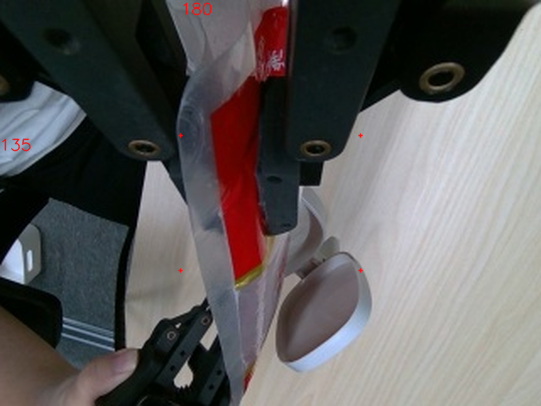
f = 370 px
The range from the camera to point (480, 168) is 34.5 cm.
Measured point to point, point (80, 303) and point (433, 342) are 113.6 cm apart.
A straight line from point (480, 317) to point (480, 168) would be 17.4 cm long.
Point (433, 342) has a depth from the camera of 42.1 cm.
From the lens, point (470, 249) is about 37.5 cm away.
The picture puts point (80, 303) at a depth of 120.1 cm.
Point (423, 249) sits 37.9 cm from the camera.
